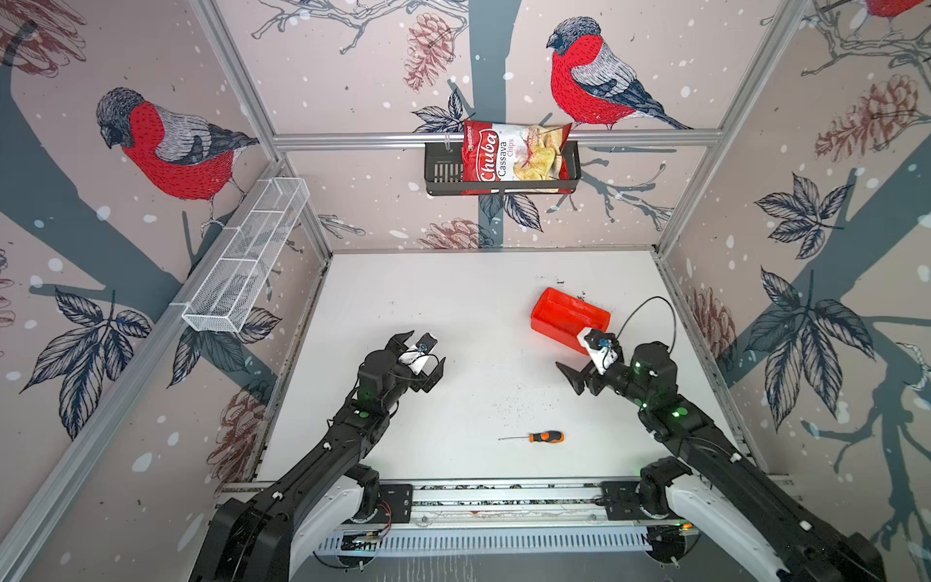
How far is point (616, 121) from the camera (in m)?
0.94
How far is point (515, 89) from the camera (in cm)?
88.4
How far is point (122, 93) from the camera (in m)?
0.57
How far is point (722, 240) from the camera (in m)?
0.97
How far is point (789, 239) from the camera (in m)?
0.75
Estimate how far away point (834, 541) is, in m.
0.42
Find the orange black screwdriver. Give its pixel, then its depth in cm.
(550, 436), 81.5 cm
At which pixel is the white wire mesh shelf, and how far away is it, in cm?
(222, 299), 71.3 cm
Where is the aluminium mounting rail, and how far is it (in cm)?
(535, 503), 75.7 cm
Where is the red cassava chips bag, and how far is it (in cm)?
(492, 152), 89.2 cm
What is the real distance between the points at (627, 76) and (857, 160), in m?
0.48
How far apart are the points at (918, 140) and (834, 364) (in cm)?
39.5
